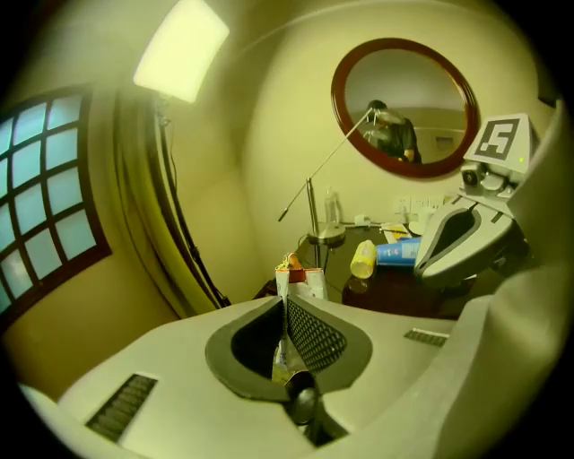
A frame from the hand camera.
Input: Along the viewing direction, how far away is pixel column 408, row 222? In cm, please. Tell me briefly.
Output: Roughly 57 centimetres.
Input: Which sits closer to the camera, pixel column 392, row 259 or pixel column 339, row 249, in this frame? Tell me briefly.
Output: Going with pixel column 392, row 259.
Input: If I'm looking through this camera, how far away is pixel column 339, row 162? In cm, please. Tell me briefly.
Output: Looks like 65 centimetres.
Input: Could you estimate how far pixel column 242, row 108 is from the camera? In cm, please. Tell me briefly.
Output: I'd estimate 76 centimetres.
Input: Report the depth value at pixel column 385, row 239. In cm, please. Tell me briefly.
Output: The camera is 51 centimetres from pixel column 385, row 239.
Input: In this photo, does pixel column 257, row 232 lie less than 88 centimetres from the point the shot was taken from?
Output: No.
